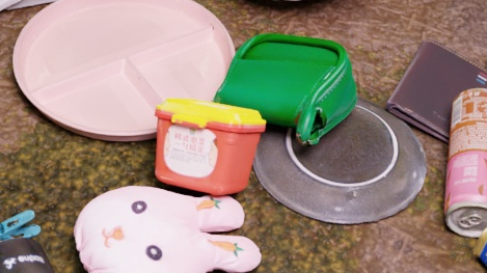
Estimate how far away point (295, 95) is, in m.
0.916
